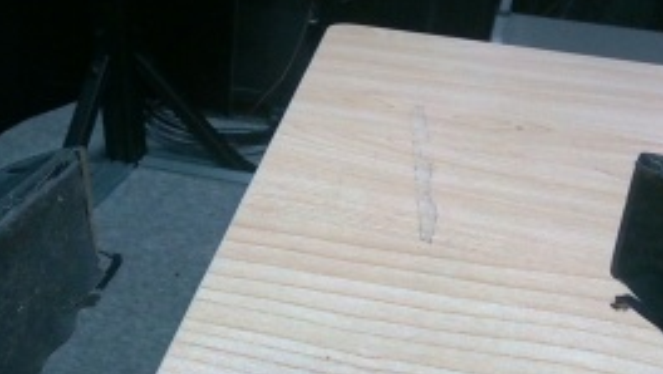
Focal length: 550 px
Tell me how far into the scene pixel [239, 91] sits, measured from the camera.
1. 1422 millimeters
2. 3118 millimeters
1. 1422 millimeters
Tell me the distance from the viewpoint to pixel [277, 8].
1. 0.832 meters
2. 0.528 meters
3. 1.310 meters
3. 1.310 meters
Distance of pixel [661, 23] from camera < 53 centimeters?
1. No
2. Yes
1. No
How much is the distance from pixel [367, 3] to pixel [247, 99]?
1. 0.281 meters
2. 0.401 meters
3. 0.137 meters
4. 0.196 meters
2. 0.401 meters
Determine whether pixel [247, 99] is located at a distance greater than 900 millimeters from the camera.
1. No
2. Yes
2. Yes
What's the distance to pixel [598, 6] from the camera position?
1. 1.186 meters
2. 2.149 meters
1. 1.186 meters
